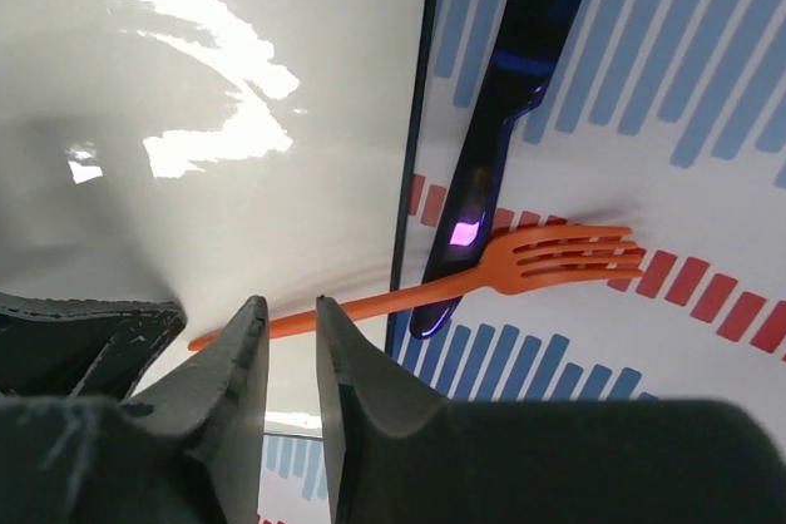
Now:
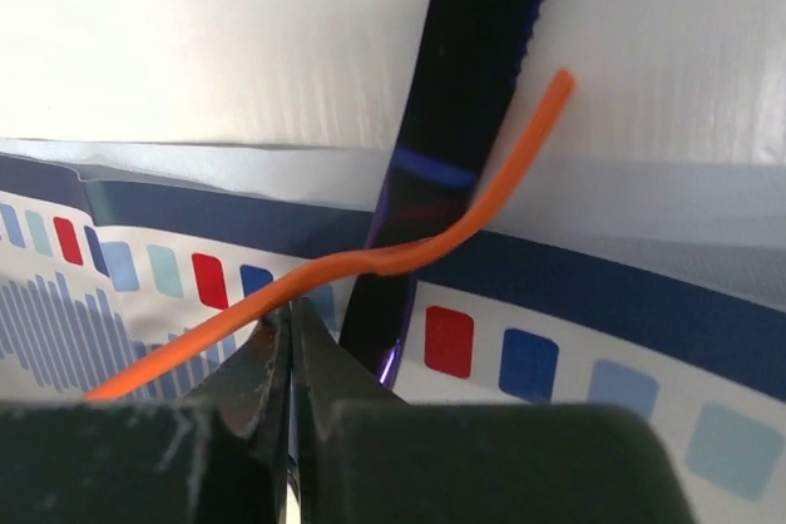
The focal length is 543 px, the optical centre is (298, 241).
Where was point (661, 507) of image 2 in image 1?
on the gripper
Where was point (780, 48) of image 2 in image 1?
out of view
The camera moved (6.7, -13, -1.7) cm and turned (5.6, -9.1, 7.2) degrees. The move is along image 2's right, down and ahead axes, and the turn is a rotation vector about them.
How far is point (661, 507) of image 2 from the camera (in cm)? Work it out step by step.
Match in image 1: it moves with the camera, so can't triangulate
Depth ~ 3.0 cm
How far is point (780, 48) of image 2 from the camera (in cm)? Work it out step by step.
Match in image 1: out of view, so can't triangulate
Depth ~ 8.1 cm
